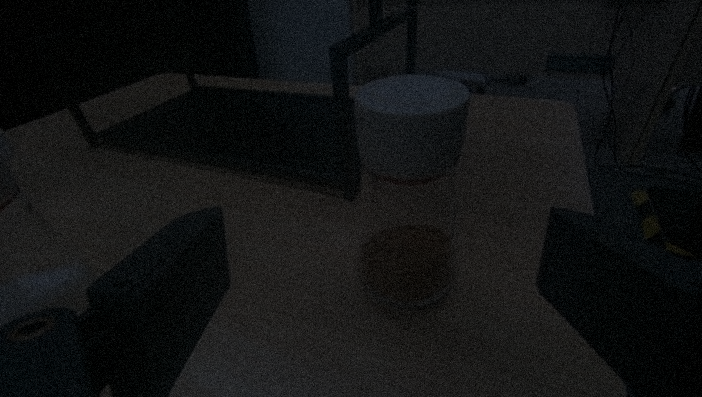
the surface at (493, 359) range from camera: 219 mm
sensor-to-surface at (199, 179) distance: 422 mm
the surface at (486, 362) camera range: 218 mm
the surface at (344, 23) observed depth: 1663 mm
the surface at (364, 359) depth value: 223 mm
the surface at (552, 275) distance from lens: 90 mm
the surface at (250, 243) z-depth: 320 mm
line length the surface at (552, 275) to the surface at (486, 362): 154 mm
